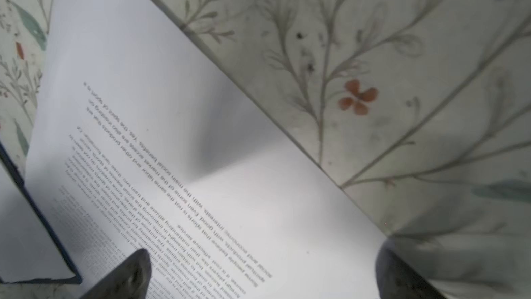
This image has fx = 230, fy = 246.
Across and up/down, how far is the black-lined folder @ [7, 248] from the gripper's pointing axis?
296mm to the left, 143mm down
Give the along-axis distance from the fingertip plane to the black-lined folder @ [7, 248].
119mm
